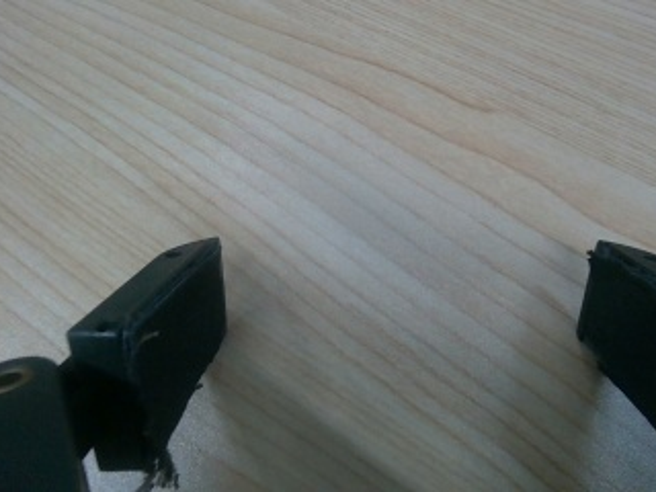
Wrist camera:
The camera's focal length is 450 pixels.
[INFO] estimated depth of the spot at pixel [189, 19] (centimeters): 15.4
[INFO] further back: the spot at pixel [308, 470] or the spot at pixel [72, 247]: spot at pixel [72, 247]
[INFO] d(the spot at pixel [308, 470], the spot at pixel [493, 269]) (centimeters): 6.2
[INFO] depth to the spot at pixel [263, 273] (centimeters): 11.0
